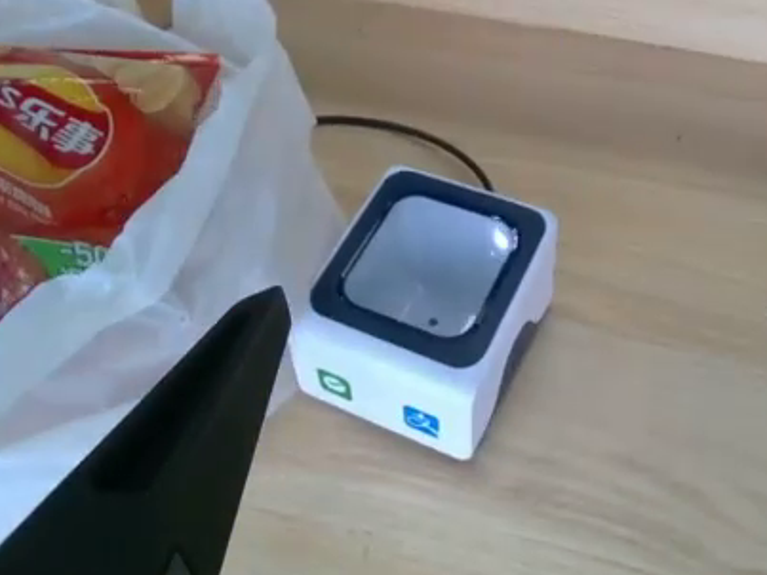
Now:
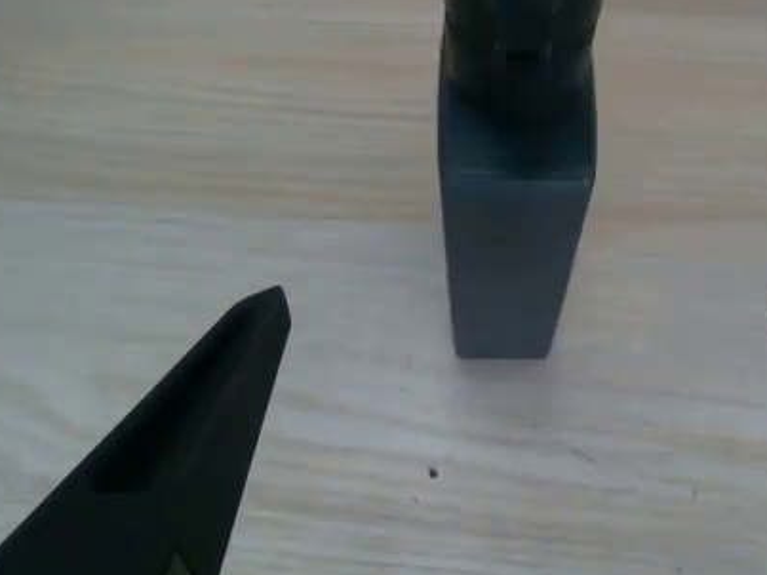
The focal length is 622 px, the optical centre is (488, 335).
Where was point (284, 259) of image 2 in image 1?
out of view
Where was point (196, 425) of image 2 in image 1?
on the gripper
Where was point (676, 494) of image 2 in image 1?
out of view
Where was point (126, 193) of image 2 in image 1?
[735, 355]
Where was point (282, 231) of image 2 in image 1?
out of view
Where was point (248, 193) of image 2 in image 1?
out of view
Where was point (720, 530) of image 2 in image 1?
out of view
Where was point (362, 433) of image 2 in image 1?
out of view
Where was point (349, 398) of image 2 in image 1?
out of view
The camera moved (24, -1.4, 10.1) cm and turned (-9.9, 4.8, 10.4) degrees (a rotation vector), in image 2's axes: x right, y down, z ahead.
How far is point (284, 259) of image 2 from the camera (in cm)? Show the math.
Match in image 1: out of view, so can't triangulate
Estimated depth: about 22.8 cm
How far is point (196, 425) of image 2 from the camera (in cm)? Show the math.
Match in image 1: it moves with the camera, so can't triangulate
Estimated depth: about 8.5 cm
